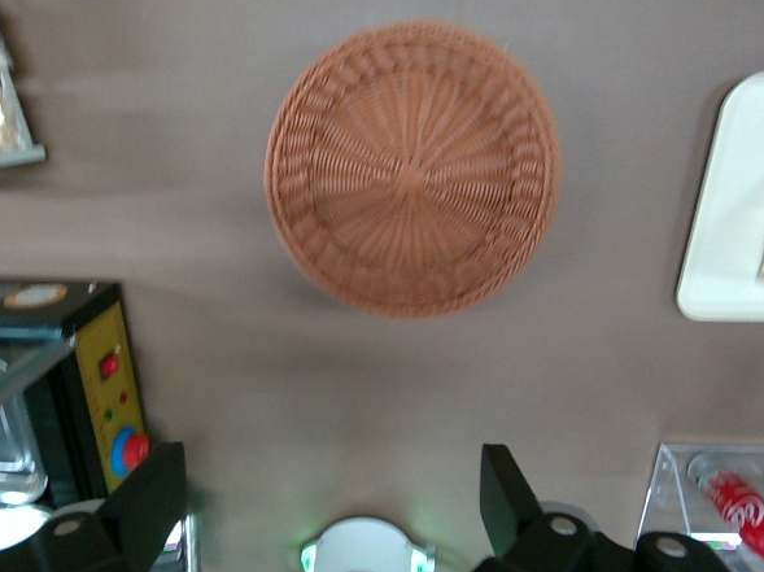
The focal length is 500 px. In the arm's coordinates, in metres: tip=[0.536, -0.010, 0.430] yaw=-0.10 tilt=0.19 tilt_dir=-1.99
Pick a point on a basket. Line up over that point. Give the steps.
Basket: at (413, 166)
Where the gripper would land: (382, 210)
Error right in the image ≈ 0.032 m
Error up in the image ≈ 0.047 m
Image right, in the arm's axes = (cos(yaw), sin(yaw)) = (cos(-0.10), sin(-0.10)) = (0.995, -0.100)
Image up, in the arm's axes = (-sin(yaw), cos(yaw)) = (0.100, 0.995)
Move = error right * image right + error up * image up = 0.032 * (0.995, -0.100) + 0.047 * (0.100, 0.995) = (0.037, 0.044) m
Target = tip + move = (0.536, -0.010) + (0.037, 0.044) = (0.573, 0.034) m
Length of the move = sqrt(0.037^2 + 0.044^2) = 0.057 m
Lined up already (within 0.02 m)? 0.057 >= 0.02, so no
